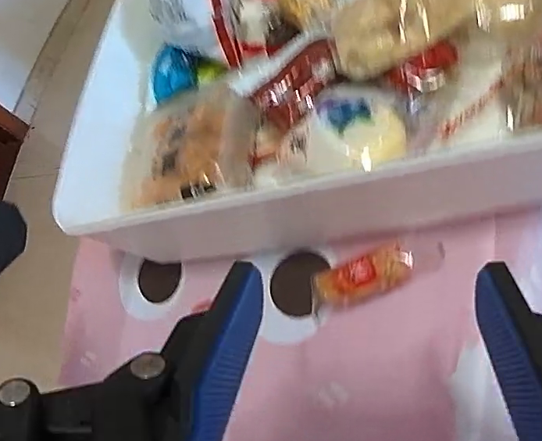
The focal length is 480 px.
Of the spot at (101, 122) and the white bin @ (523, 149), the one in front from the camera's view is the white bin @ (523, 149).
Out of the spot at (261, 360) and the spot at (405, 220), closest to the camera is the spot at (405, 220).
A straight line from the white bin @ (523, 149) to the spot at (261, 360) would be 7.2 inches long.
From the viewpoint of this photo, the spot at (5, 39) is 70.3 inches away.
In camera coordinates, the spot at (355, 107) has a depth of 9.7 inches.
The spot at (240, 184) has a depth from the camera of 11.0 inches.
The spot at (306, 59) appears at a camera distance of 11.1 inches.
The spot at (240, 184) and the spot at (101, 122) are 4.5 inches apart.
